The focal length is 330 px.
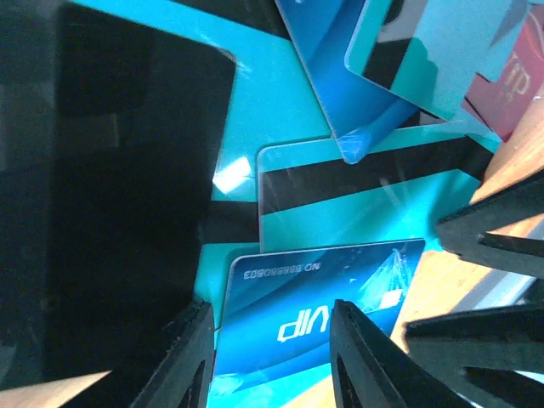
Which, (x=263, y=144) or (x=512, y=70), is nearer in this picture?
(x=263, y=144)

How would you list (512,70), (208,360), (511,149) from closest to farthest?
(208,360) → (512,70) → (511,149)

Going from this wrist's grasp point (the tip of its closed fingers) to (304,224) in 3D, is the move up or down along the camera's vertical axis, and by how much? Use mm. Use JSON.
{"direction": "up", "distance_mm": 27}

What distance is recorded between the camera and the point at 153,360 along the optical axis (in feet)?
0.20

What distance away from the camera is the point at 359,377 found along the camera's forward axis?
7.1 cm

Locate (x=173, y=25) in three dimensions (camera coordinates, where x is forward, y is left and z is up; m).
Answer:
(0.067, 0.019, 0.036)

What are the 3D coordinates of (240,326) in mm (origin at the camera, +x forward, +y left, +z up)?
(104, 9, -39)

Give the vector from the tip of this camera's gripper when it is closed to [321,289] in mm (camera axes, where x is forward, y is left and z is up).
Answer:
(20, -18, 3)

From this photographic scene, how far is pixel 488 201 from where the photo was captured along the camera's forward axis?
117mm

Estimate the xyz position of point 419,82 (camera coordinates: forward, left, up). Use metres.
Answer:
(0.102, -0.046, 0.037)

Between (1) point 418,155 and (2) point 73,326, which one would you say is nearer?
(2) point 73,326

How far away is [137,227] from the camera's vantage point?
7.8 centimetres

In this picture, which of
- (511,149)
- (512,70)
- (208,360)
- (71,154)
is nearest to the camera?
(71,154)

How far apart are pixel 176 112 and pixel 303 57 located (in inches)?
1.32

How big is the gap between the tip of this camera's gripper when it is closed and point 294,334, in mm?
27

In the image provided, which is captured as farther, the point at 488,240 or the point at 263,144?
the point at 488,240

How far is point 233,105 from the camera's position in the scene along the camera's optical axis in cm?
7.9

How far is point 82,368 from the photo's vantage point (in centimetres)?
8.4

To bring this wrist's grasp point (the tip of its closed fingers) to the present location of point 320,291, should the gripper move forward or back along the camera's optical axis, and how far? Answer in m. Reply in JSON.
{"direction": "forward", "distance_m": 0.020}

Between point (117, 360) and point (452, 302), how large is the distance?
0.527 feet

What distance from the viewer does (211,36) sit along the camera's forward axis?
2.80 inches

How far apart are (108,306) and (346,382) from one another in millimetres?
63

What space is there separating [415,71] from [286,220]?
0.06 metres

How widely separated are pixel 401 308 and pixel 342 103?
10.0 cm

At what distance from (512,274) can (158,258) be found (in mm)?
209

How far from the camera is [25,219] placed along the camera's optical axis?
0.220 ft

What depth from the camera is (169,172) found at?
7.7 cm
